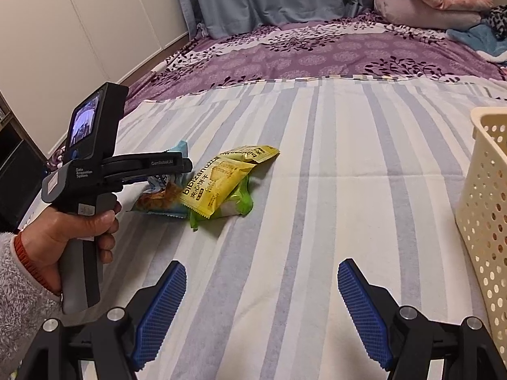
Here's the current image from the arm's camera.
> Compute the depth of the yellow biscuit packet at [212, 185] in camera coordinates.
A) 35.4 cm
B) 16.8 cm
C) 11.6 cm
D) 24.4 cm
D) 24.4 cm
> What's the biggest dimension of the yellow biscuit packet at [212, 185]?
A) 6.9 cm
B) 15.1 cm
A) 6.9 cm
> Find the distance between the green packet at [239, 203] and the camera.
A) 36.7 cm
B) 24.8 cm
B) 24.8 cm
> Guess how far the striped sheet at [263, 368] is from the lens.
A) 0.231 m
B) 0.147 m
B) 0.147 m
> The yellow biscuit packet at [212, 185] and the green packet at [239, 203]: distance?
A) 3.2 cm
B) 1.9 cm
A) 3.2 cm
